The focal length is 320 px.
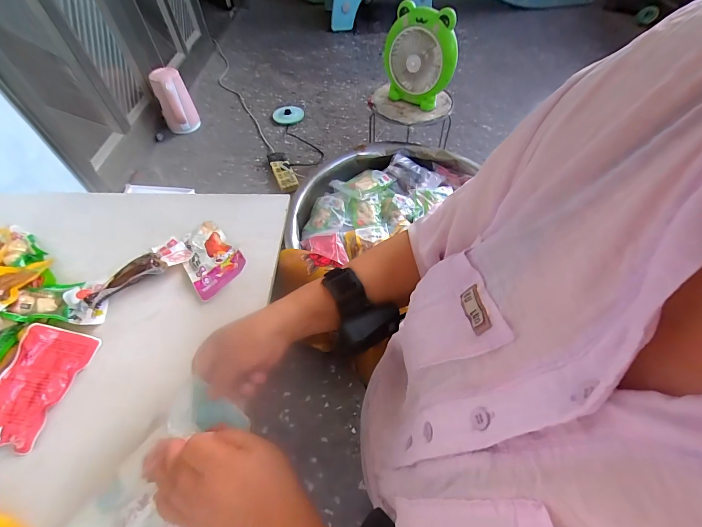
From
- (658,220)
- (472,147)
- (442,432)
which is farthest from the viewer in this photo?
(472,147)

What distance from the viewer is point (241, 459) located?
0.828 feet

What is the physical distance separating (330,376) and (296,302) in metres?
0.567

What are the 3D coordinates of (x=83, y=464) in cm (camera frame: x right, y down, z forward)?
(-28.7, 21.6, 33.9)

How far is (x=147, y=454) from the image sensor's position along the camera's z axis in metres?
0.300

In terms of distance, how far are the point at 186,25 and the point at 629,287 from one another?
235.3 cm

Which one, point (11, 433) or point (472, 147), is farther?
point (472, 147)

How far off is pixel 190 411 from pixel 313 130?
141.6 cm

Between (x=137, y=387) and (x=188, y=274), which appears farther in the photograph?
(x=188, y=274)

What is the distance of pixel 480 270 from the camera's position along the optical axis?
0.227 m

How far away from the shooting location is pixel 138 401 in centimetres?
38.4

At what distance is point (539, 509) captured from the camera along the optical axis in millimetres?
139

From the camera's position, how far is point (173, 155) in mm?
1405

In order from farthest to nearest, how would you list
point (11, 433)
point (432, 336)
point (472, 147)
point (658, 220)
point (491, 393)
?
point (472, 147)
point (11, 433)
point (432, 336)
point (491, 393)
point (658, 220)

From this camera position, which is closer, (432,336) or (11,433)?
(432,336)

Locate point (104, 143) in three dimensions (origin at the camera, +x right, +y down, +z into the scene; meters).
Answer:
(-0.958, -0.466, 1.237)

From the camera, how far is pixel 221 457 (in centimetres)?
25.0

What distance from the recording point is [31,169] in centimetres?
94.4

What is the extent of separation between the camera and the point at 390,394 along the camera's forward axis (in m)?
0.355

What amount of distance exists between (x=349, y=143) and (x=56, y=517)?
55.61 inches

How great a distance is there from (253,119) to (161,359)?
149.4cm

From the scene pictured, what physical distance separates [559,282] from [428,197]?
83.4 centimetres

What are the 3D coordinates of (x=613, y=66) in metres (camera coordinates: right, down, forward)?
(0.146, -0.110, 0.181)
